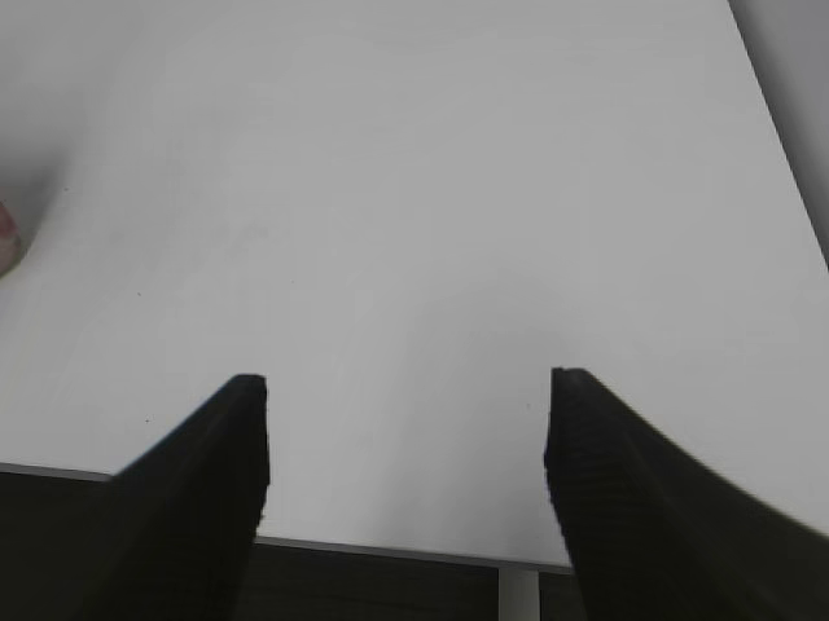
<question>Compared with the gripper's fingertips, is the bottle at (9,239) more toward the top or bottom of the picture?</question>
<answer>top</answer>
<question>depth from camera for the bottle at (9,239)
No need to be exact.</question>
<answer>about 426 millimetres</answer>
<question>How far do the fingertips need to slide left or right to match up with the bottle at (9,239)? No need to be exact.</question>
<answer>left by 262 millimetres</answer>
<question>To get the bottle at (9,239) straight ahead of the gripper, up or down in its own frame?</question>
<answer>down</answer>
